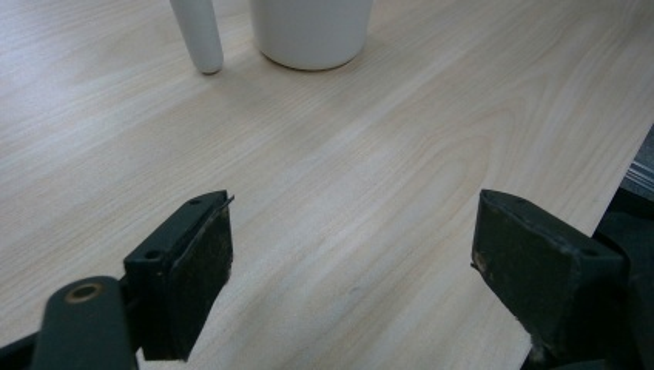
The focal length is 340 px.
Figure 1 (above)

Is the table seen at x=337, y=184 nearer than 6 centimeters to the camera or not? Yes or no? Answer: No.
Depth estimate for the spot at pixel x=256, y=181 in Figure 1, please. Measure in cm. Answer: 15.4
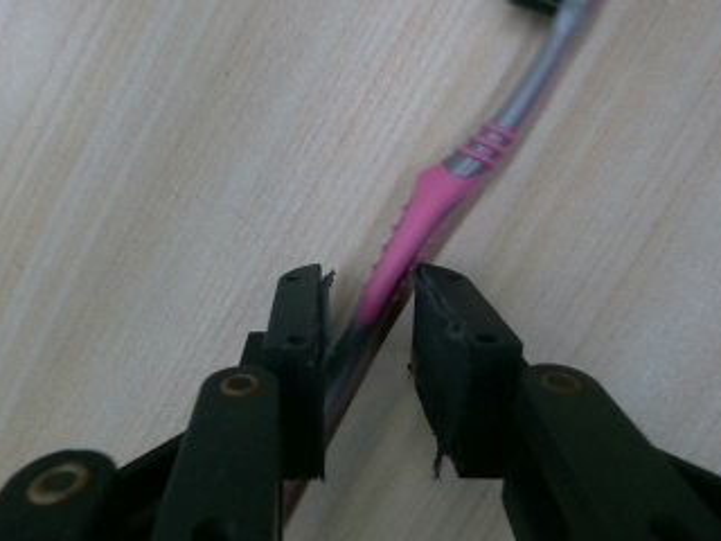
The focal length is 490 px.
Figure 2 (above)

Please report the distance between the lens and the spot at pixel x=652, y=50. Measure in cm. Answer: 11.1
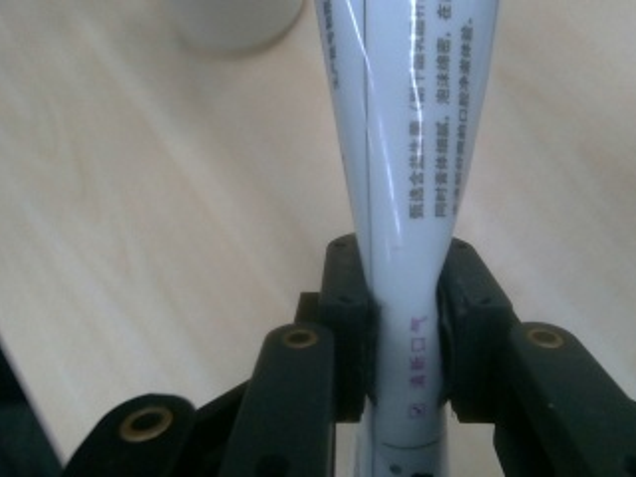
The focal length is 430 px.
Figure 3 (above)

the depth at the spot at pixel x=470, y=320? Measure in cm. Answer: 7.1
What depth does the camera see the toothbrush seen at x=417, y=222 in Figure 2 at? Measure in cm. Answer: 11.1
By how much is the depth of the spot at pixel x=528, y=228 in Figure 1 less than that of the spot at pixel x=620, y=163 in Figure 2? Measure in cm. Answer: 3.7
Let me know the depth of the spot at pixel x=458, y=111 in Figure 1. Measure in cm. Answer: 18.8
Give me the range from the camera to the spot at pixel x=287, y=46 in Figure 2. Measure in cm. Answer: 12.0
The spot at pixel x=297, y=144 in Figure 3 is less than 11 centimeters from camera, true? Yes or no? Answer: No.
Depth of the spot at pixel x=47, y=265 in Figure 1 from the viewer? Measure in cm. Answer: 12.5
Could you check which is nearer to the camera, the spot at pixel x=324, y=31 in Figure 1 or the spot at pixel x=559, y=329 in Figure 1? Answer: spot at pixel x=559, y=329 in Figure 1
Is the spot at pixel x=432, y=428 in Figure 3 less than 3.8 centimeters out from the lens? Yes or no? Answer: No.
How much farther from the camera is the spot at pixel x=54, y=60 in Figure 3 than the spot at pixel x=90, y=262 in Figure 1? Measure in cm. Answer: 10.8
